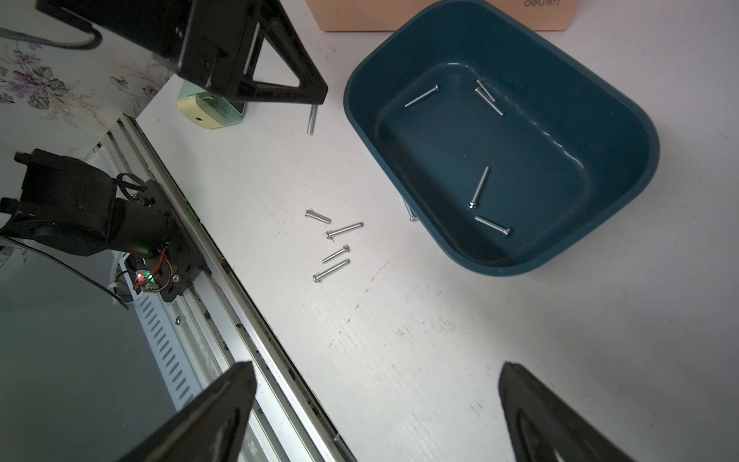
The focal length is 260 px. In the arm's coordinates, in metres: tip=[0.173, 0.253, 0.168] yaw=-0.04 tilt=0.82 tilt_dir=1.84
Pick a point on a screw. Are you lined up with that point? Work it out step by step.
Screw: pixel (473, 203)
Spot straight below the gripper: (423, 341)
Gap right in the picture ≈ 0.055 m
Gap up in the picture ≈ 0.121 m
Picture right, in the arm's axes = (cos(yaw), sin(yaw)) = (cos(-0.04), sin(-0.04)) = (0.999, -0.040)
Picture up, in the arm's axes = (-sin(yaw), cos(yaw)) = (0.040, 0.999)
Move = gap right × picture right + gap up × picture up = 0.055 × (0.999, -0.040) + 0.121 × (0.040, 0.999) = (0.060, 0.119) m
New position = tip + move = (0.173, 0.253) + (0.060, 0.119) = (0.233, 0.372) m
Length of the move = √(0.060² + 0.119²) = 0.133 m
Lined up (within 0.02 m)? 0.133 ≥ 0.02, so no
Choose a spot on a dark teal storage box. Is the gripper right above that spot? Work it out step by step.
Dark teal storage box: pixel (570, 148)
Spot straight below the gripper: (423, 341)
Gap right in the picture ≈ 0.146 m
Gap up in the picture ≈ 0.164 m
Picture right, in the arm's axes = (cos(yaw), sin(yaw)) = (cos(-0.04), sin(-0.04)) = (0.999, -0.040)
Picture up, in the arm's axes = (-sin(yaw), cos(yaw)) = (0.040, 0.999)
Move = gap right × picture right + gap up × picture up = 0.146 × (0.999, -0.040) + 0.164 × (0.040, 0.999) = (0.152, 0.158) m
New position = tip + move = (0.173, 0.253) + (0.152, 0.158) = (0.325, 0.411) m
Length of the move = √(0.152² + 0.158²) = 0.219 m
Lined up (within 0.02 m)? 0.219 ≥ 0.02, so no
